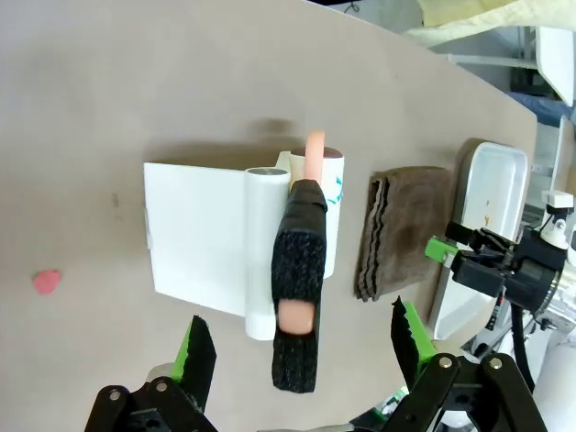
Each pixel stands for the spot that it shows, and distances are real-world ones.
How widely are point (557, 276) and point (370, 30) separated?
32.0cm

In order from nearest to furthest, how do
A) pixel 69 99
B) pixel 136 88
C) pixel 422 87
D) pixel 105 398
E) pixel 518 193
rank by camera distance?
pixel 105 398 < pixel 69 99 < pixel 136 88 < pixel 422 87 < pixel 518 193

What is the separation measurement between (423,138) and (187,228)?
0.313 m

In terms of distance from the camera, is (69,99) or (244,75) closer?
(69,99)

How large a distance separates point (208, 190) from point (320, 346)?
0.272 m

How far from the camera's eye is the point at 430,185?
0.404m

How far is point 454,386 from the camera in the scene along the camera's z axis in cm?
8.3

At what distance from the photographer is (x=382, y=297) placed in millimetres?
434

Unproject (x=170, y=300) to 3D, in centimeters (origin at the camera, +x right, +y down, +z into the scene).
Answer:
(-10.0, 7.0, 26.1)

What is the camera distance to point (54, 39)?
0.158m

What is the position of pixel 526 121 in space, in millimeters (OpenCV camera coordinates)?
(546, -226, 606)

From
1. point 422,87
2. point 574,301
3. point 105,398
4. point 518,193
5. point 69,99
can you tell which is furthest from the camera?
point 518,193

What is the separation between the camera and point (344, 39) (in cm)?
28.3

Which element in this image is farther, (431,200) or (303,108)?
(431,200)

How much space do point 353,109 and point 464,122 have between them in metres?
0.240

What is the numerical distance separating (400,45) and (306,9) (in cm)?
13.0

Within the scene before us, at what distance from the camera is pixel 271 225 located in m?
0.182

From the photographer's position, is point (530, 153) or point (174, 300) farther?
point (530, 153)

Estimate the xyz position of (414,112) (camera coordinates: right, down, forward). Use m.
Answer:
(0.151, -0.126, 0.366)

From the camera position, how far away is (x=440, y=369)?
8.7 centimetres

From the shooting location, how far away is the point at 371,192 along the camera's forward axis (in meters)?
0.360

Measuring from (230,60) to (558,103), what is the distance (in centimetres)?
233.0

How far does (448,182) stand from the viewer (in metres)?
0.431
